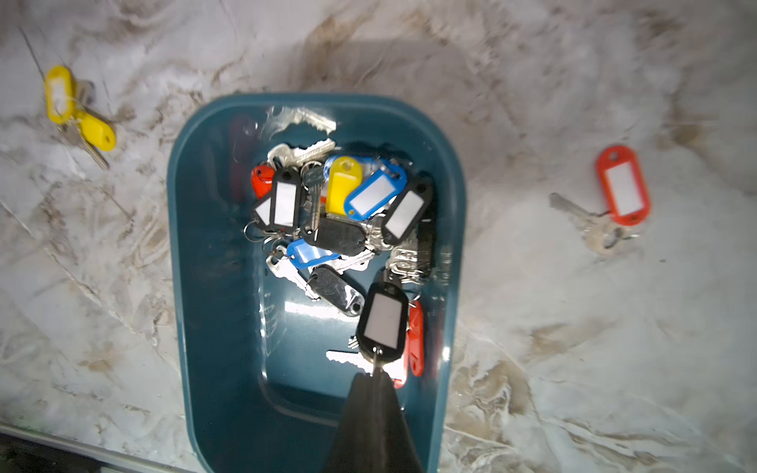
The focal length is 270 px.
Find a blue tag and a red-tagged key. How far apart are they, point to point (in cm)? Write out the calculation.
Blue tag: pixel (385, 184), depth: about 17.9 cm
Red-tagged key: pixel (624, 186), depth: about 16.8 cm
Offset in the image plane: about 15.1 cm
Depth offset = 17.9 - 16.8 = 1.1 cm
Total distance = sqrt(offset in the image plane^2 + depth offset^2) = sqrt(15.1^2 + 1.1^2) = 15.1 cm
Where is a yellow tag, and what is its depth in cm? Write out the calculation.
Pixel: (345, 174)
Opposite edges: (340, 214), (348, 156)
Apparent size = sqrt((348 - 340)^2 + (214 - 156)^2) = 59 px
Actual size: about 3.8 cm
Depth = focal length * actual size / apparent size = 270 * 3.8 / 59 = 17.4 cm
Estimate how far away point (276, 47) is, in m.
0.192
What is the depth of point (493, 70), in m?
0.172
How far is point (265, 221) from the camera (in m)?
0.206
